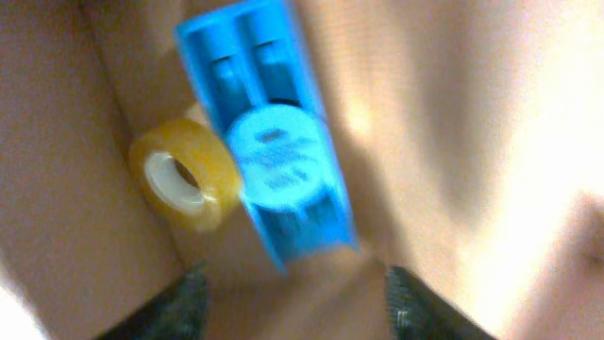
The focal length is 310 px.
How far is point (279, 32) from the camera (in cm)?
14.7
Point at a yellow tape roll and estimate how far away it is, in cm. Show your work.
Pixel: (193, 203)
Edges: (147, 133), (227, 214)
Size in the image = √((227 − 147)² + (214 − 133)²) = 114 px
Actual size ≈ 5.7 cm
Depth = focal length × actual size ÷ size in the image = 310 × 5.7 ÷ 114 = 15.5 cm
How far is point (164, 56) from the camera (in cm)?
16.1
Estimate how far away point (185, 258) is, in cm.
20.0
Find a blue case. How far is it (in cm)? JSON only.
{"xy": [242, 46], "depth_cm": 14.8}
